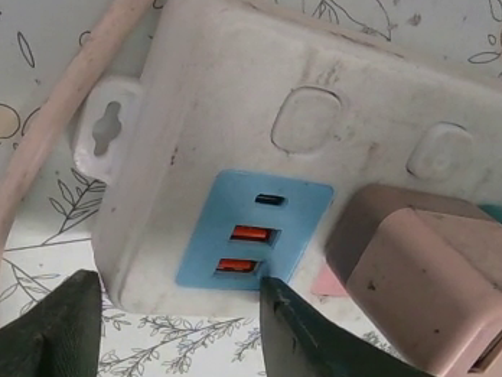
The forward offset of the power strip from the gripper's fingertips along the gripper's pointing direction is 0.5 in.
To bring the tool in line with the power strip, nudge it right.
